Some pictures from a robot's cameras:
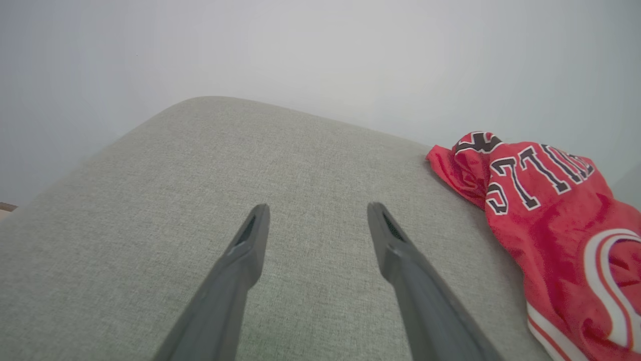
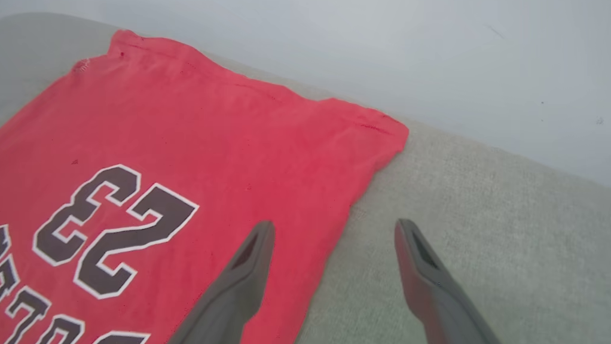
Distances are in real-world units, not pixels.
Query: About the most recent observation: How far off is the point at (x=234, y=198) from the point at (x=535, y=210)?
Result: 25.1 centimetres
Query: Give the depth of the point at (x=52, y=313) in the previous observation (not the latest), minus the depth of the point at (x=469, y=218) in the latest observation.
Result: -7.5 centimetres
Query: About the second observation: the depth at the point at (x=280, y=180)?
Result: 25.1 centimetres
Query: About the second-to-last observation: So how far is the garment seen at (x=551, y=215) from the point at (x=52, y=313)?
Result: 42.4 centimetres
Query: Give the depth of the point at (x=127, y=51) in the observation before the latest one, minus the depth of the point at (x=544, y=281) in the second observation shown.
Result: 33.5 centimetres
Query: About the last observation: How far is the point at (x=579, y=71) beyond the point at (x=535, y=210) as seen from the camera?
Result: 4.7 centimetres
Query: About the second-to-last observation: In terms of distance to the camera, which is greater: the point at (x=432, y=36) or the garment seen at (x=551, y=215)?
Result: the point at (x=432, y=36)
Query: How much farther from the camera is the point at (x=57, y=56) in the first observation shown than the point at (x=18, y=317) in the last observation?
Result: 34.2 centimetres
